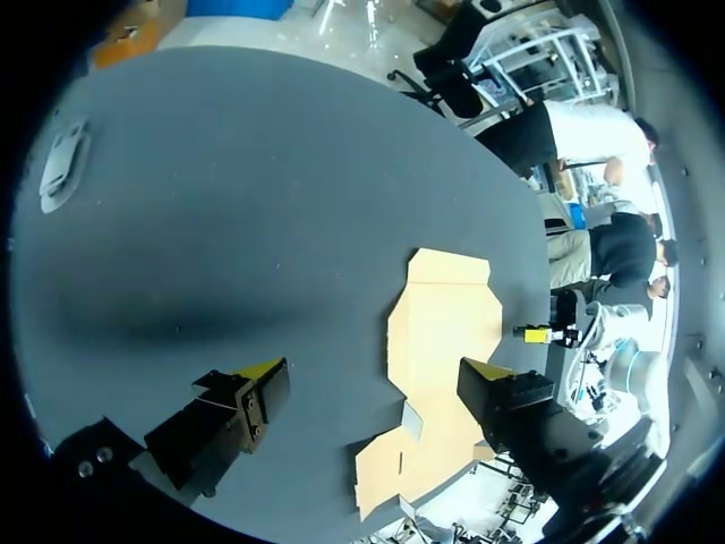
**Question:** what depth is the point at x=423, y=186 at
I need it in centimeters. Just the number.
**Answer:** 29.7

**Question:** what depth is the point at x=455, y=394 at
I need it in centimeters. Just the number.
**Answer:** 31.7

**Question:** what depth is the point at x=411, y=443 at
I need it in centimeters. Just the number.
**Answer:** 26.6

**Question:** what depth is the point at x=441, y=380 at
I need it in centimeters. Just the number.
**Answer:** 29.7

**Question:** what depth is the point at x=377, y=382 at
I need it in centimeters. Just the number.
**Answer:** 24.0

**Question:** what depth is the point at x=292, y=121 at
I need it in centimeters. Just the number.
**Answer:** 19.8

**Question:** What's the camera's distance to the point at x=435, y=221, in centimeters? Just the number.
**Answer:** 30.6

